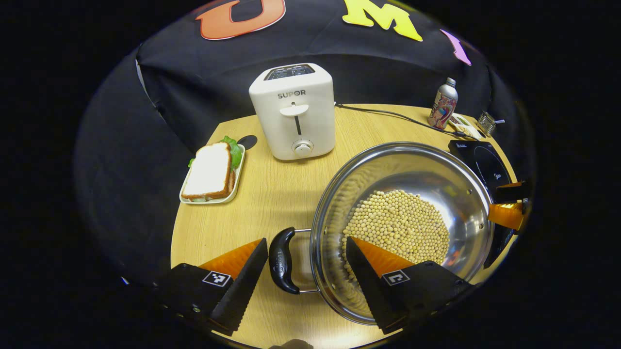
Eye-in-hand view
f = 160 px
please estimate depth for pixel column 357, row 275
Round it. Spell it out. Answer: Ten centimetres
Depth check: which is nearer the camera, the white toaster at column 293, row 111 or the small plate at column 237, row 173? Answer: The white toaster
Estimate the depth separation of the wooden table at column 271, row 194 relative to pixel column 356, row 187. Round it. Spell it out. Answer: Six centimetres
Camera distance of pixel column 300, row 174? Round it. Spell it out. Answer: Twenty-six centimetres
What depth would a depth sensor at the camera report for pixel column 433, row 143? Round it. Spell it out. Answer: Twenty-eight centimetres
